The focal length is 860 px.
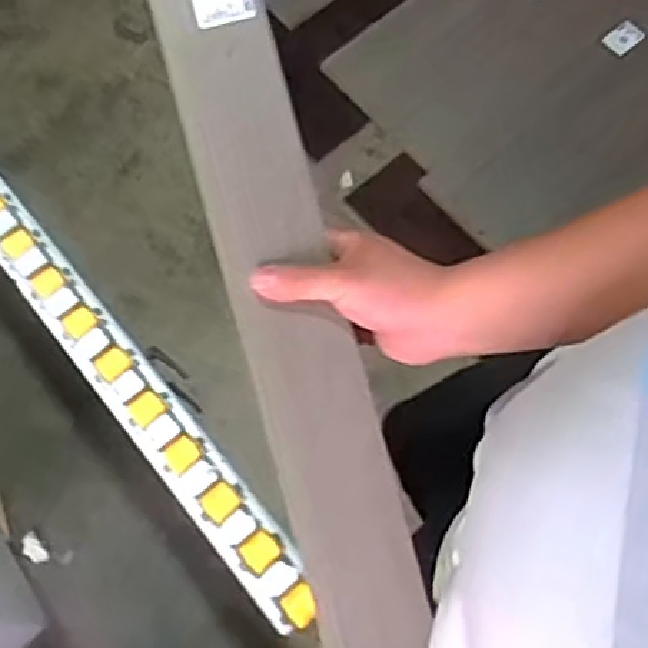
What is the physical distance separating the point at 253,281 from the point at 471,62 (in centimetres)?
99.1

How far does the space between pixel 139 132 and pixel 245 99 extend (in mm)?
1213

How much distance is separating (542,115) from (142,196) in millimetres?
843

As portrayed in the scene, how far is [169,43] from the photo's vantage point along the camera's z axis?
1.951 ft

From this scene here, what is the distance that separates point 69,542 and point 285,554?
3.149 ft

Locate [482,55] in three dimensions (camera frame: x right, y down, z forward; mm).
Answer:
(268, -455, 1439)

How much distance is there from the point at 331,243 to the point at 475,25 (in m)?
0.944

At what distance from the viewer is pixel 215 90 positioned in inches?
23.63

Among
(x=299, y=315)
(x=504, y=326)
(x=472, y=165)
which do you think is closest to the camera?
(x=504, y=326)

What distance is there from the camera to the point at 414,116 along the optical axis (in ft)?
4.898

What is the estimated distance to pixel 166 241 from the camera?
1773 mm

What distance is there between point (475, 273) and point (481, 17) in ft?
3.212

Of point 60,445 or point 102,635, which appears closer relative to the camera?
point 102,635

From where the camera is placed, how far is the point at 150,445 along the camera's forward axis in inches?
28.57

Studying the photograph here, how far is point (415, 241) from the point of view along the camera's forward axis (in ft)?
5.658

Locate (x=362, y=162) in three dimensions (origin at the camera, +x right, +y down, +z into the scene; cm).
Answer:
(7.9, -33.4, 176.1)

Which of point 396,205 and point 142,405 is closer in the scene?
point 142,405

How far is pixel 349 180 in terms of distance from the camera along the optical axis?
69.75 inches

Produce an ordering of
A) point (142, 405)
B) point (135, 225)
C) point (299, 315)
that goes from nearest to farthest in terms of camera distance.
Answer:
1. point (299, 315)
2. point (142, 405)
3. point (135, 225)

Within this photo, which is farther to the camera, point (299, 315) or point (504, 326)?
point (299, 315)

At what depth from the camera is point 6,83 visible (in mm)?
1847

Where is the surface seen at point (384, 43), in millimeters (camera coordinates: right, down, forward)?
(100, -467, 1405)

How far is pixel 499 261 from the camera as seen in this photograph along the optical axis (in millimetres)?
565
